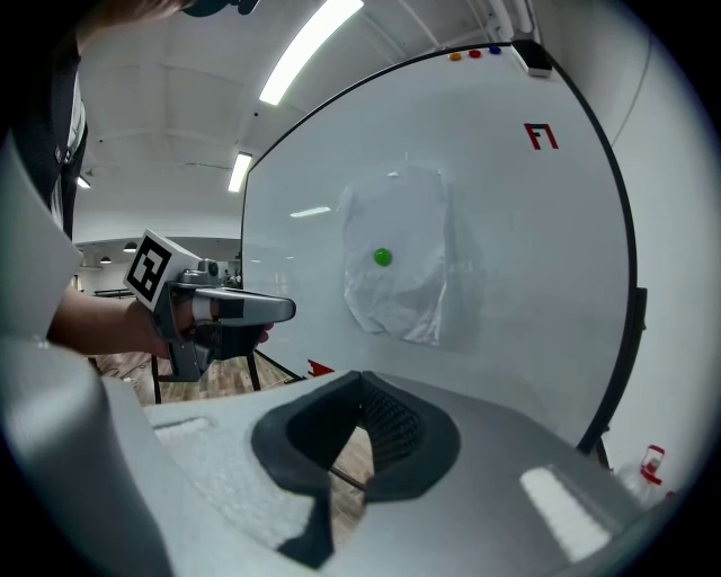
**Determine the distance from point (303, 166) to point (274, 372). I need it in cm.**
Roughly 215.7 cm

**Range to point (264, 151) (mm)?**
Roughly 2508 mm

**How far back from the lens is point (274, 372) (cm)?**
Roughly 181.3 cm

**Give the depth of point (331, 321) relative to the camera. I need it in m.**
Roughly 0.399 m

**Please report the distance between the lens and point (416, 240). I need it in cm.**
Roughly 26.8 cm

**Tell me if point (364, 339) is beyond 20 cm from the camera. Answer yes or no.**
Yes

